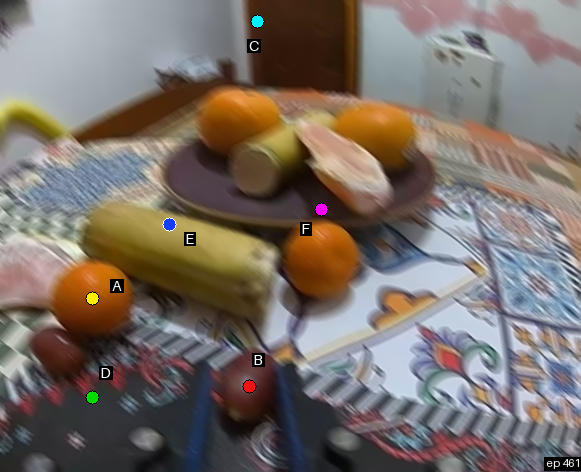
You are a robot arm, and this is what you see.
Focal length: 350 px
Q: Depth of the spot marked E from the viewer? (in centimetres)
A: 15.2
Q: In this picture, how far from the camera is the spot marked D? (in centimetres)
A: 11.3
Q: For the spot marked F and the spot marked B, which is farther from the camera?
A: spot marked F
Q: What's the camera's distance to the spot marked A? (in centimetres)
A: 12.3
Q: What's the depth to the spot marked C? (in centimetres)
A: 244.8
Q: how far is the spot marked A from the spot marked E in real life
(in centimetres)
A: 4.8
